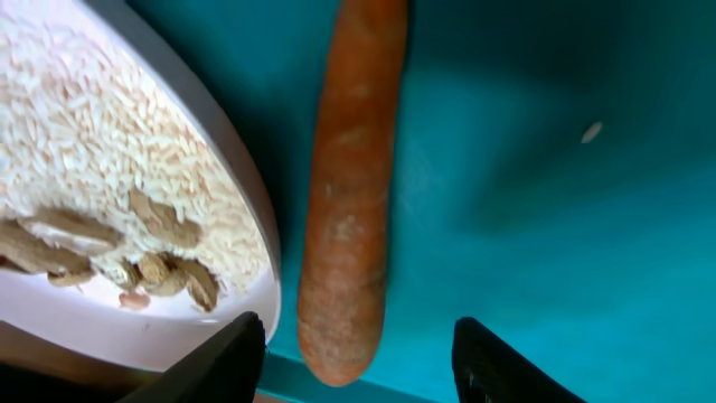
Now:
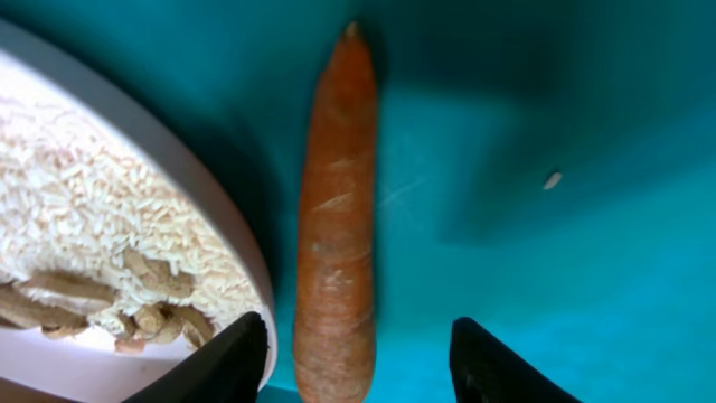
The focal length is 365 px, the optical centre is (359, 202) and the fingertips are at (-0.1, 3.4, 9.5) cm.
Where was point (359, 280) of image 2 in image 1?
[371, 230]
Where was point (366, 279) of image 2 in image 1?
[379, 230]
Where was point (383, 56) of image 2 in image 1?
out of view
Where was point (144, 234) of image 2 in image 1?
[151, 175]
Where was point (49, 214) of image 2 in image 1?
[55, 147]
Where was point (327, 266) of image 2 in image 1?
[339, 211]
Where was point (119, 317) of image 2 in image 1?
[122, 265]
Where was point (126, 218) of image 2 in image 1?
[133, 157]
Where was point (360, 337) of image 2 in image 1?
[369, 296]
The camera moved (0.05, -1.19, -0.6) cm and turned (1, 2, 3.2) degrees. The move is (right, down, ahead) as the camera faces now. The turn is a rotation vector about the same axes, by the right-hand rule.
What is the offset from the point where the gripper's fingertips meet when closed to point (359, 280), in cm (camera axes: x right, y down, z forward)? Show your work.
Match in image 1: (371, 230)
Lens distortion: small
Without the rotation = (371, 230) rotated by (-1, -2, -3.2) degrees = (360, 236)
Shift in y = 236 − 280 = -44 px
Pixels from centre = 236 − 202 = 34 px
Depth = (focal length × move down − pixels from centre × move ahead) / shift = (365 × (-1.19) − 34 × (-0.6)) / (-44) = (-434.35 − (-20.4)) / (-44) = -413.95 / (-44) = 9.4 cm
Right of the camera = (x − centre x) × depth / focal length = (359 − 359) × 9.4 / 365 = 0.0 cm
Down from the camera = (y − centre y) × depth / focal length = (280 − 202) × 9.4 / 365 = 2.0 cm
From the fingertips = (right, down, depth) − fingertips = (0.0, 2.0, 9.4) − (-0.1, 3.4, 9.5) = (0.1, -1.4, -0.1) cm
Would the fingertips close on that exact spot? maybe
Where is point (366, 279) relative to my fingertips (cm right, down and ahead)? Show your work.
Match in image 1: (379, 230)
Lens distortion: small
Without the rotation = (379, 230) rotated by (-1, -2, -3.2) degrees = (368, 236)
Shift in y = 236 − 279 = -43 px
Pixels from centre = 236 − 202 = 34 px
Depth = (focal length × move down − pixels from centre × move ahead) / shift = (365 × (-1.19) − 34 × (-0.6)) / (-43) = (-434.35 − (-20.4)) / (-43) = -413.95 / (-43) = 9.6 cm
Right of the camera = (x − centre x) × depth / focal length = (366 − 359) × 9.6 / 365 = 0.2 cm
Down from the camera = (y − centre y) × depth / focal length = (279 − 202) × 9.6 / 365 = 2.0 cm
From the fingertips = (right, down, depth) − fingertips = (0.2, 2.0, 9.6) − (-0.1, 3.4, 9.5) = (0.3, -1.4, 0.1) cm
Would the fingertips close on that exact spot? maybe
